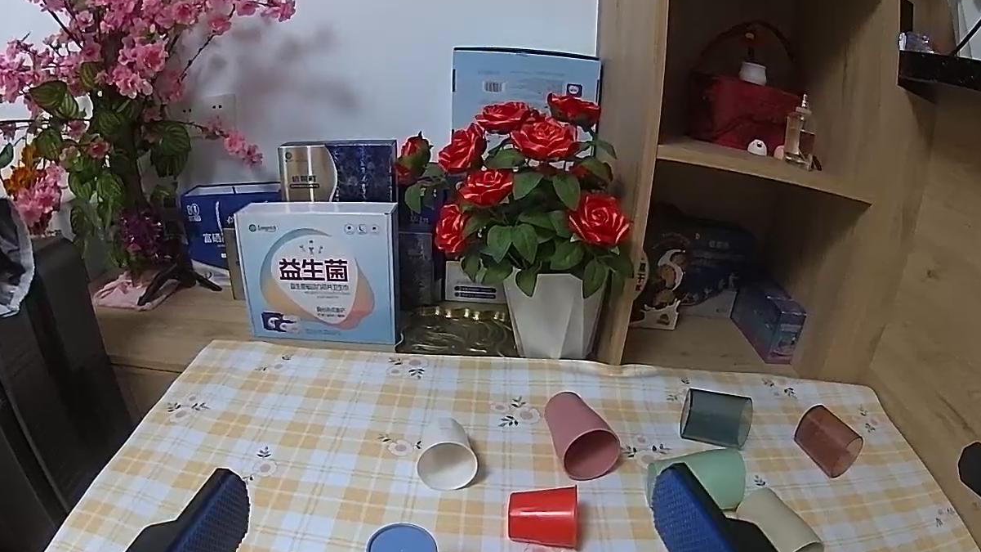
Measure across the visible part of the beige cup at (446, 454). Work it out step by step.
Real span ≈ 6.1 cm
Edge pixels: (423, 449), (478, 461)
Span in pixels = √((478 − 423)² + (461 − 449)²) = 56 px
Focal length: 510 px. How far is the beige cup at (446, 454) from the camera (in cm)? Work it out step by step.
Distance = focal length × real span ÷ span in pixels = 510 × 6.1 ÷ 56 = 55.6 cm
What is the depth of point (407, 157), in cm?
72.2
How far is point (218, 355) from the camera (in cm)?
76.4
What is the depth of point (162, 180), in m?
1.012
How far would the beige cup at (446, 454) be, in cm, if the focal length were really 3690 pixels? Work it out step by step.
Distance = focal length × real span ÷ span in pixels = 3690 × 6.1 ÷ 56 = 401.9 cm
